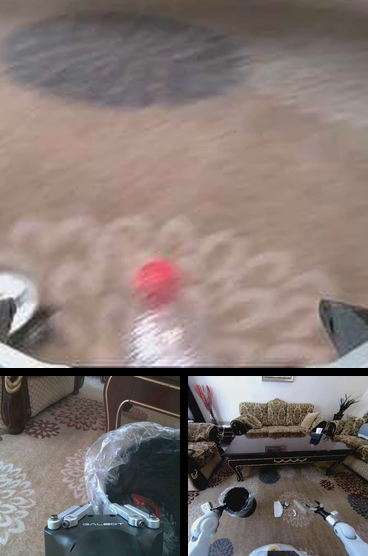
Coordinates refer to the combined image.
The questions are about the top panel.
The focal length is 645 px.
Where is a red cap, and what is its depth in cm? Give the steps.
Location: (155, 283)
Edge pixels: (144, 263), (173, 300)
Span in pixels = √((173 − 144)² + (300 − 263)²) = 47 px
Actual span ≈ 3.5 cm
Distance from the camera = focal length × actual span ÷ span in pixels = 645 × 3.5 ÷ 47 = 48.0 cm
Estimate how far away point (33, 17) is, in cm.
105.3
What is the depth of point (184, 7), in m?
1.144
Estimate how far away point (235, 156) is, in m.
0.714
